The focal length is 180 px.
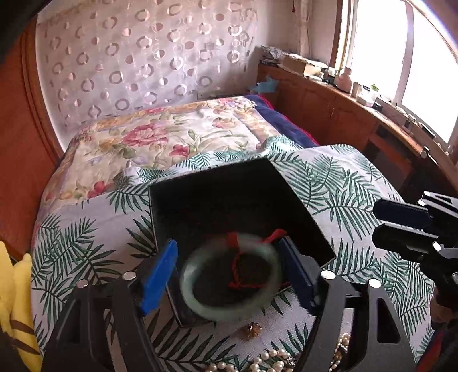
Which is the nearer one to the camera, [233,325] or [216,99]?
[233,325]

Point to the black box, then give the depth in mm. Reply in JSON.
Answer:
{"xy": [200, 200], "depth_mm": 181}

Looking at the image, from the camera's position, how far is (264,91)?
4.970ft

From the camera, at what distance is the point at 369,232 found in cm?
19.2

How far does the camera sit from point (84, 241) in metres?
0.166

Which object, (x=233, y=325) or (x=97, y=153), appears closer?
(x=233, y=325)

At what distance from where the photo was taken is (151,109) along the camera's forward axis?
1.058 m

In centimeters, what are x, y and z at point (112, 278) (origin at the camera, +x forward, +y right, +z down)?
(14.4, -12.5, 9.0)

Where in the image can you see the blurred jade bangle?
[232, 277]

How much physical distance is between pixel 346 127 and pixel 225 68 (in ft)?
4.535

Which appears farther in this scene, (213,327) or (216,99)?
(216,99)

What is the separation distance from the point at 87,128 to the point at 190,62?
4.002ft

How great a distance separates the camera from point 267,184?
186 mm

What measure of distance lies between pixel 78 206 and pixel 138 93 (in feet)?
5.846

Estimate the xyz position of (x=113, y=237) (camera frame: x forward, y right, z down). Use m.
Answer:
(0.176, -0.139, 0.051)

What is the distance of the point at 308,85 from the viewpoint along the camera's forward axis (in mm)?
1215

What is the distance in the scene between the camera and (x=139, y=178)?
54.8 centimetres

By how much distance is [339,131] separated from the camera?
1.120 metres

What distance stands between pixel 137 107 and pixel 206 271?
1962 mm
